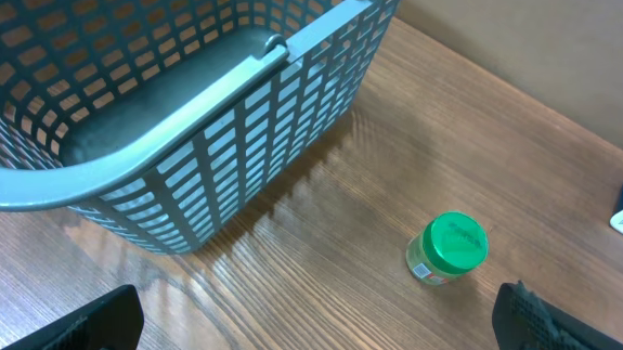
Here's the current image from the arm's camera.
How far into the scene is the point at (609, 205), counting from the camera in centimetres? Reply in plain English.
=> That's 52.2 centimetres.
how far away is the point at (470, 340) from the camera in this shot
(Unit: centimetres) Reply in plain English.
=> I'd say 40.5 centimetres.
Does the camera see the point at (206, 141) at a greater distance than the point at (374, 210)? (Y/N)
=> N
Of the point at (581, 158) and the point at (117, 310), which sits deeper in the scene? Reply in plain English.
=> The point at (581, 158).
